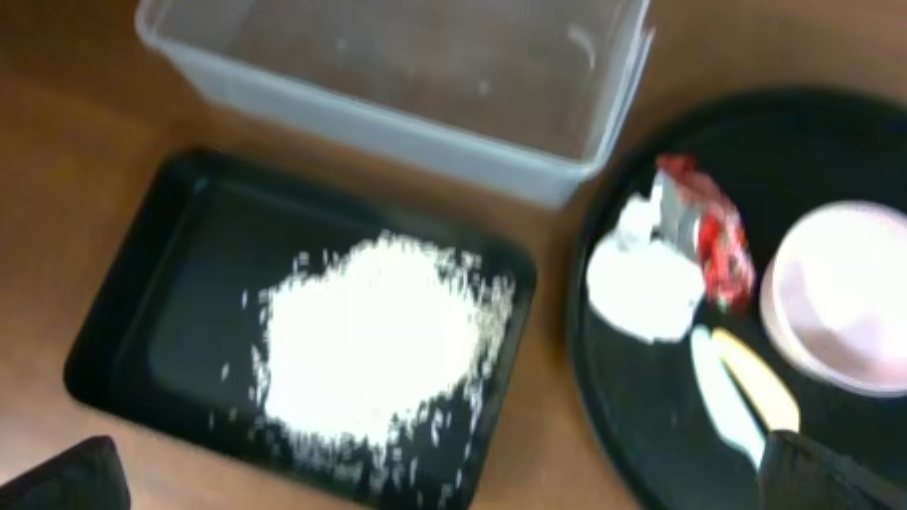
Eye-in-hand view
Operator: Quick sanity check: is the shallow black tray near column 229, row 219 closer than 1000 mm to the end effector tips?
Robot: Yes
